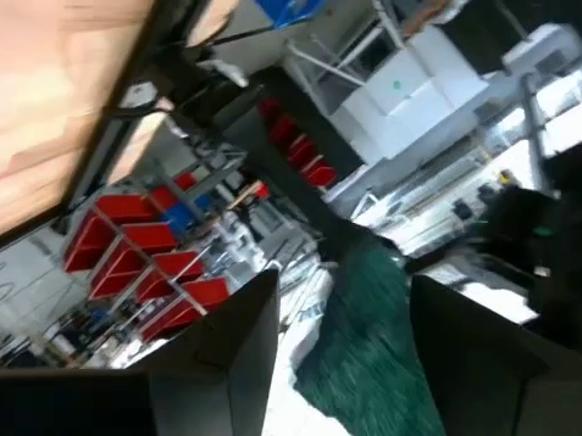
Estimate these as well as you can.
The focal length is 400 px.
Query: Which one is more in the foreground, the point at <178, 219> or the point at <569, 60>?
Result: the point at <178, 219>
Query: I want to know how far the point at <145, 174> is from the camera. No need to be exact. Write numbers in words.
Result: three hundred forty-seven centimetres
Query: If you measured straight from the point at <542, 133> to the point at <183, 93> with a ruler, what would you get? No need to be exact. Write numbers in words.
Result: three hundred sixty-five centimetres
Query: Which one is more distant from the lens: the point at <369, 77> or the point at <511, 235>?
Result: the point at <369, 77>
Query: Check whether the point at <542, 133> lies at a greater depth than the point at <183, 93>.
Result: yes
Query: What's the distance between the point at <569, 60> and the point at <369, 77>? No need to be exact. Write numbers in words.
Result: two hundred ten centimetres
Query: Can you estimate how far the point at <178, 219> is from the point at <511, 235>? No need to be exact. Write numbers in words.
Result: three hundred twenty-seven centimetres
